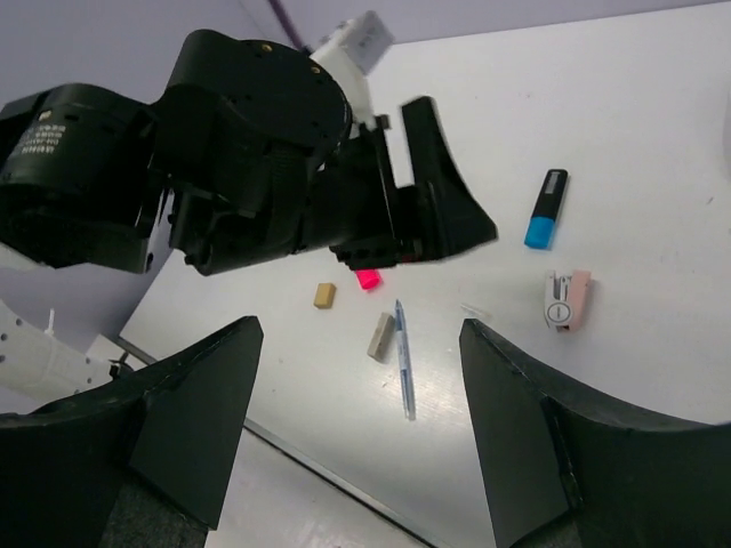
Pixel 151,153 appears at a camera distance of 7.8 in.
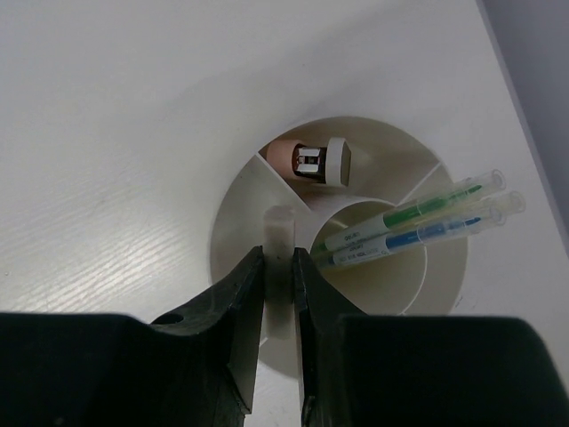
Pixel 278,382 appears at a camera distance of 11.1 in.
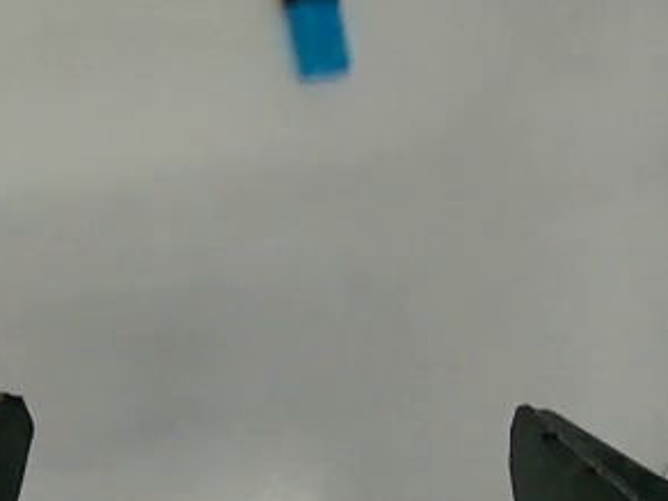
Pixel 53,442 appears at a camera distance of 14.2 in.
